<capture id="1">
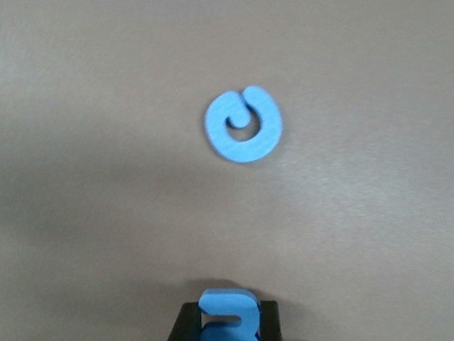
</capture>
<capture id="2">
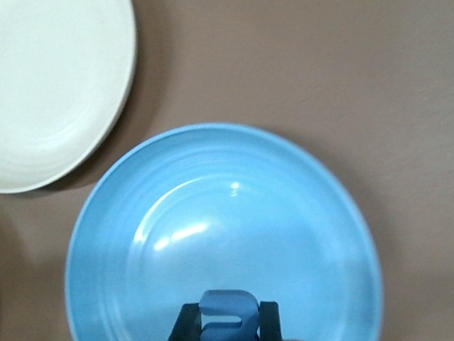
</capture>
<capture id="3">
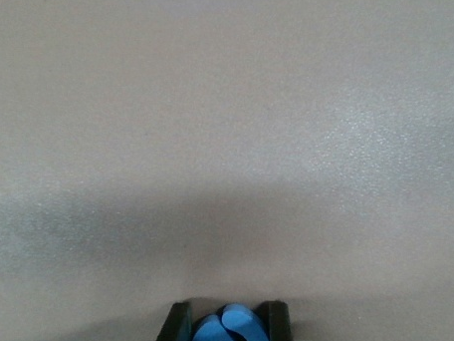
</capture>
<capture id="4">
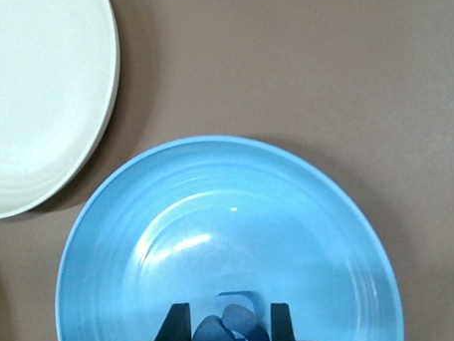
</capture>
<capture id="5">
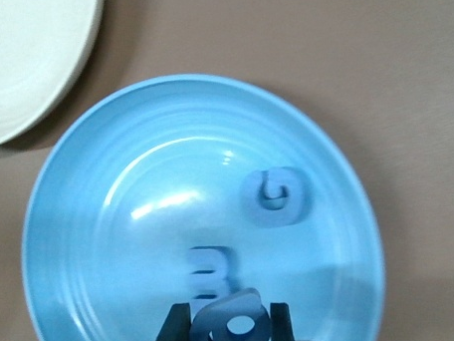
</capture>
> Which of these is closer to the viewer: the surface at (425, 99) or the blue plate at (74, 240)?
the surface at (425, 99)
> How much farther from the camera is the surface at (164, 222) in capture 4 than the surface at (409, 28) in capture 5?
0.050 metres
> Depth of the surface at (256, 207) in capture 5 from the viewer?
0.204 metres
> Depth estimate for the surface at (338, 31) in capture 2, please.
0.245 metres
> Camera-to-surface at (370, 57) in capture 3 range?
0.156 metres
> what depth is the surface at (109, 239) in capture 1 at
0.168 metres
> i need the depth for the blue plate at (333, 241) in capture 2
0.223 metres
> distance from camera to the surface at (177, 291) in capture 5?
0.223 metres
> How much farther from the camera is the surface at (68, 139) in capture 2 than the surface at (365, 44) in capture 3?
0.141 metres
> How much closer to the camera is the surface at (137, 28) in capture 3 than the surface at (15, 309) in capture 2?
0.144 metres
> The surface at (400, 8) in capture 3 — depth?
0.156 metres
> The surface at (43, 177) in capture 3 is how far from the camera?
0.167 metres
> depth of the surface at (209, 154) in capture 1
0.170 metres
